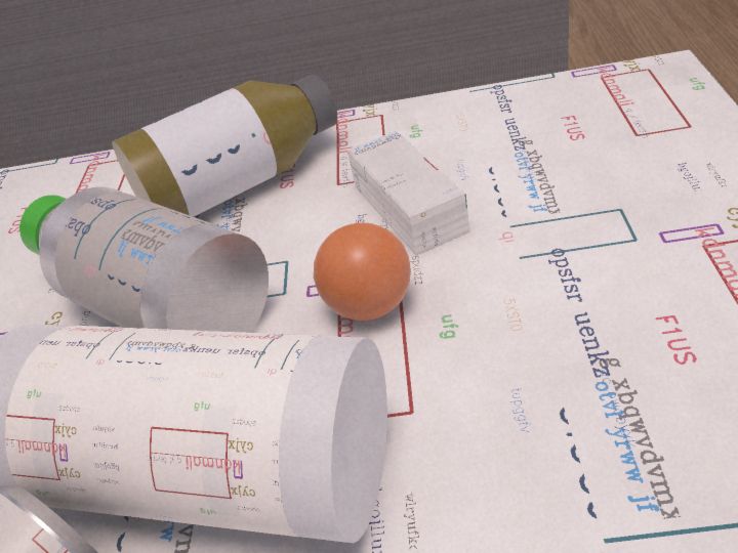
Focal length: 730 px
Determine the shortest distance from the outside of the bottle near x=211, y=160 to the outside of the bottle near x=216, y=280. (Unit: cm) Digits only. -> 0.6
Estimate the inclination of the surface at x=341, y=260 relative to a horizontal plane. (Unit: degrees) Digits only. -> 36
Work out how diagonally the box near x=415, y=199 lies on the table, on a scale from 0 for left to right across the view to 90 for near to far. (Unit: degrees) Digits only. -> 65
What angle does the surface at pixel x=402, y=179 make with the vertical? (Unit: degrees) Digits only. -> 90
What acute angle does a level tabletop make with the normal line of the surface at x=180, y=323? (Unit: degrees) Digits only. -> 0
